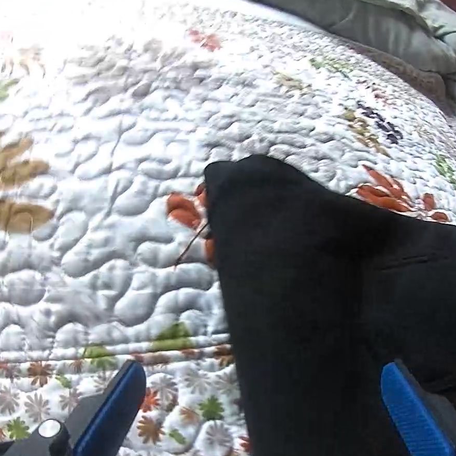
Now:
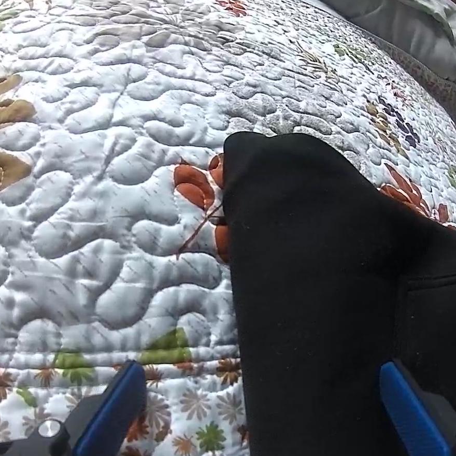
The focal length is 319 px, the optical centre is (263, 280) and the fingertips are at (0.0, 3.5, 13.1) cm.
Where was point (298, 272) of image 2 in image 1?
[268, 267]
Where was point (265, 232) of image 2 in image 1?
[241, 240]
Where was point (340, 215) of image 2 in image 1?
[298, 217]
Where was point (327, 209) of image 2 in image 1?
[288, 214]
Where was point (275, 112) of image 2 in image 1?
[251, 137]
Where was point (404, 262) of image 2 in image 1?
[365, 251]
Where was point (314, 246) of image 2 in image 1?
[279, 245]
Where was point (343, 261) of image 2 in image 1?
[304, 254]
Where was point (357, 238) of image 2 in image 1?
[314, 233]
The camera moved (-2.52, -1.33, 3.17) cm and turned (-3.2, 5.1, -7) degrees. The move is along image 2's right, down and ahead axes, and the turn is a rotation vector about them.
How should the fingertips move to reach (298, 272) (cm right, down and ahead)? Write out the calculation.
Same point in image 1: (268, 267)
Lens distortion: small
With the camera's turn undone = (268, 267) rotated by (3.2, -5.1, 7) degrees = (242, 248)
Disparity in x = 242 − 298 = -56 px
Pixels from centre = 242 − 263 = -21 px
Depth = (focal length × move right − pixels from centre × move ahead) / disparity = (319 × (-2.52) − (-21) × 3.17) / (-56) = (-803.88 − (-66.57)) / (-56) = -737.31 / (-56) = 13.2 cm
Right of the camera = (x − centre x) × depth / focal length = (298 − 263) × 13.2 / 319 = 1.4 cm
Down from the camera = (y − centre y) × depth / focal length = (272 − 280) × 13.2 / 319 = -0.3 cm
From the fingertips = (right, down, depth) − fingertips = (1.4, -0.3, 13.2) − (0.0, 3.5, 13.1) = (1.4, -3.8, 0.1) cm
Between the fingers? no
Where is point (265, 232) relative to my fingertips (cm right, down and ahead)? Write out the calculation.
Same point in image 1: (241, 240)
Lens distortion: small
With the camera's turn undone = (241, 240) rotated by (3.2, -5.1, 7) degrees = (218, 217)
Disparity in x = 218 − 265 = -47 px
Pixels from centre = 218 − 263 = -45 px
Depth = (focal length × move right − pixels from centre × move ahead) / disparity = (319 × (-2.52) − (-45) × 3.17) / (-47) = (-803.88 − (-142.65)) / (-47) = -661.23 / (-47) = 14.1 cm
Right of the camera = (x − centre x) × depth / focal length = (265 − 263) × 14.1 / 319 = 0.1 cm
Down from the camera = (y − centre y) × depth / focal length = (232 − 280) × 14.1 / 319 = -2.1 cm
From the fingertips = (right, down, depth) − fingertips = (0.1, -2.1, 14.1) − (0.0, 3.5, 13.1) = (0.1, -5.6, 1.0) cm
Between the fingers? no
